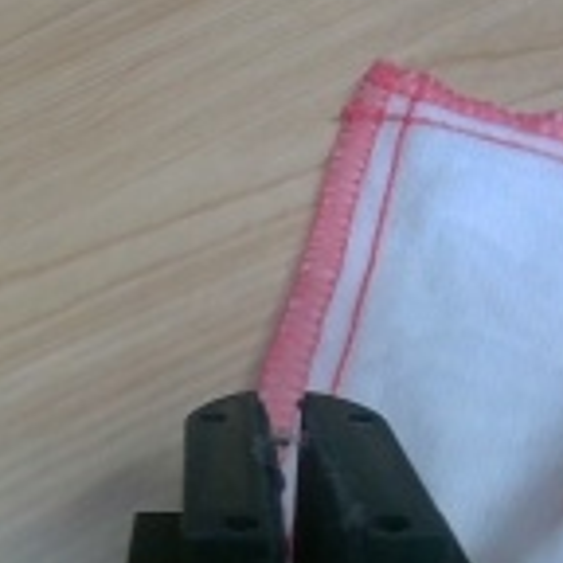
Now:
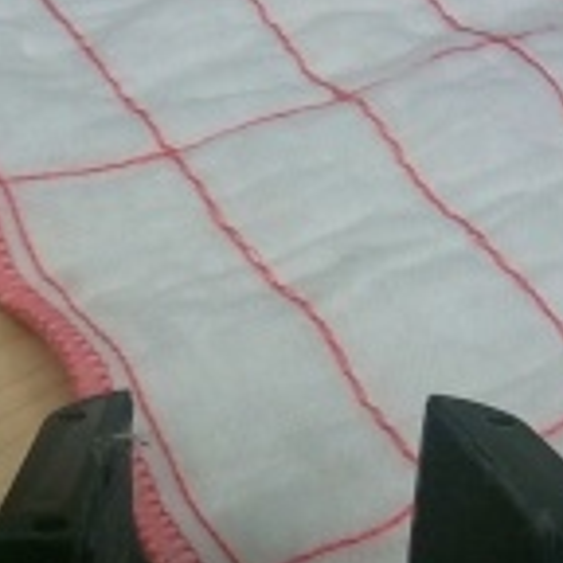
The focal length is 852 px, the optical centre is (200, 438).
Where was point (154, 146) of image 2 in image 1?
out of view
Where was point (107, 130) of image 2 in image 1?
out of view
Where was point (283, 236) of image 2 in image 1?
out of view
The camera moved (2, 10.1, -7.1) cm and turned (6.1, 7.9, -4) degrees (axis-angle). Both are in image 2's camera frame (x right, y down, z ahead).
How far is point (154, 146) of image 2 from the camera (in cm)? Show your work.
Same point in image 1: out of view, so can't triangulate
Depth ≈ 18.6 cm
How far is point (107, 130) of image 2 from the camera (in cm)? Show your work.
Same point in image 1: out of view, so can't triangulate
Depth ≈ 18.6 cm
